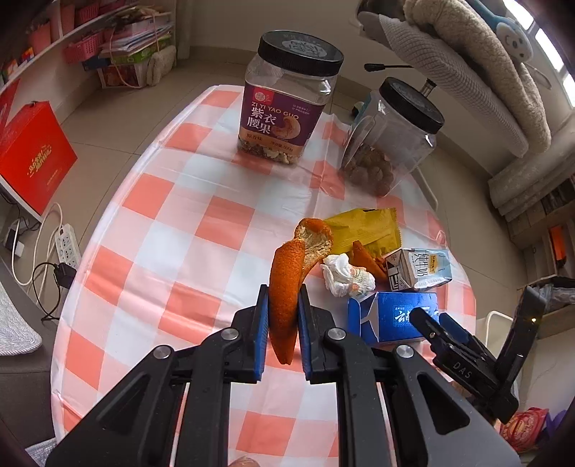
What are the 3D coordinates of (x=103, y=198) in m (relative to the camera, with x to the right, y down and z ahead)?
(-0.527, -0.116, 0.482)

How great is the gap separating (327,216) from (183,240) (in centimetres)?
17.9

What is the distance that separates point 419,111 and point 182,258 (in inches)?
12.36

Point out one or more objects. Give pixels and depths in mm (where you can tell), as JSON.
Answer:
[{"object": "long orange peel", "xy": [287, 287], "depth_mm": 102}, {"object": "plain jar", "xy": [388, 143], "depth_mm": 236}, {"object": "checked cloth", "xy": [173, 223], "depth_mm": 237}, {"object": "labelled jar", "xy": [287, 107], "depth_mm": 212}, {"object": "red box", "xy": [33, 161]}]

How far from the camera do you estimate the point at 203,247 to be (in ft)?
0.770

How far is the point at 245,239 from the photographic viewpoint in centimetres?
24.8

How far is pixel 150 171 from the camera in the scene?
25.5cm

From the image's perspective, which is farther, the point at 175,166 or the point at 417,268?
the point at 175,166

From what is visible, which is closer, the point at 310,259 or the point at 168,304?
the point at 310,259

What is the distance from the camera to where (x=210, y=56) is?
842 millimetres

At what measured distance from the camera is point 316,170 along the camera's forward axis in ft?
1.007

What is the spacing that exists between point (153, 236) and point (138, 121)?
27.82 inches

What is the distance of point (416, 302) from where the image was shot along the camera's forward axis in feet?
0.722

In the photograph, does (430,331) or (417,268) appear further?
(417,268)

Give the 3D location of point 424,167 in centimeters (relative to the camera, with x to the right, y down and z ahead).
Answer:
(66.3, -33.0, 84.7)

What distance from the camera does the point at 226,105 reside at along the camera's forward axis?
33.1 centimetres

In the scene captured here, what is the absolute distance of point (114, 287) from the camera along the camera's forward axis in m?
0.190

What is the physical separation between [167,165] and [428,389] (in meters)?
0.334
